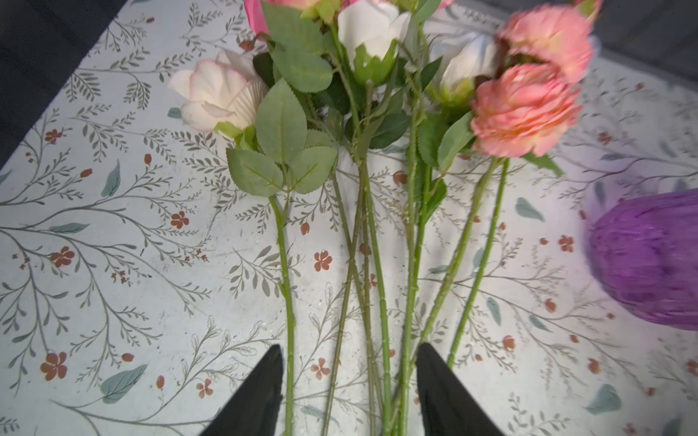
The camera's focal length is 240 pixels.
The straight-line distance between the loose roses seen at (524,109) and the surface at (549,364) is 7.8 inches.
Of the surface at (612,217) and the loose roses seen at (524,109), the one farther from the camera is the surface at (612,217).
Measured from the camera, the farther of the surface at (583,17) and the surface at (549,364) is the surface at (549,364).
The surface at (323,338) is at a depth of 7.9 inches.
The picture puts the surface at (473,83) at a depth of 8.4 inches.
